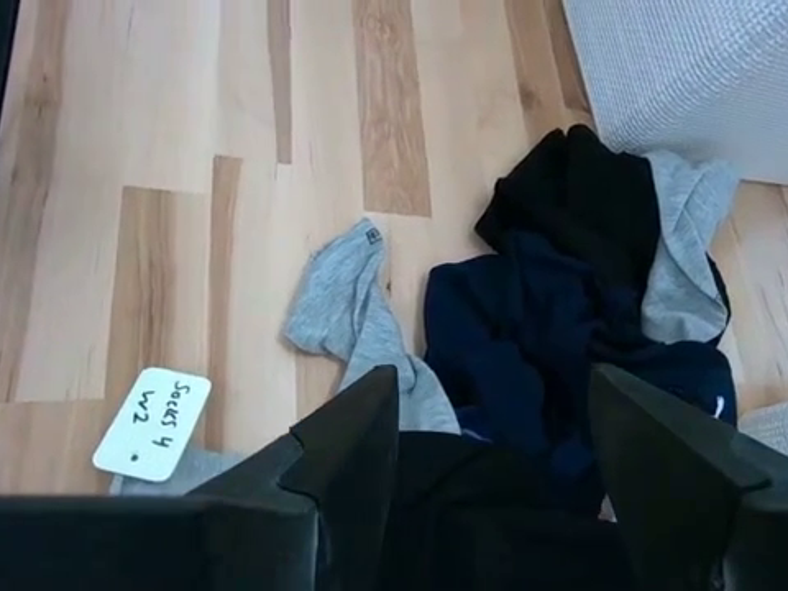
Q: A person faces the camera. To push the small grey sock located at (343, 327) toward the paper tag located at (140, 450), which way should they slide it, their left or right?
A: right
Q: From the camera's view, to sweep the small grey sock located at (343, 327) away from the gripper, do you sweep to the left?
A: yes
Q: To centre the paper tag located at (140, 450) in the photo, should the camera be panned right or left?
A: left
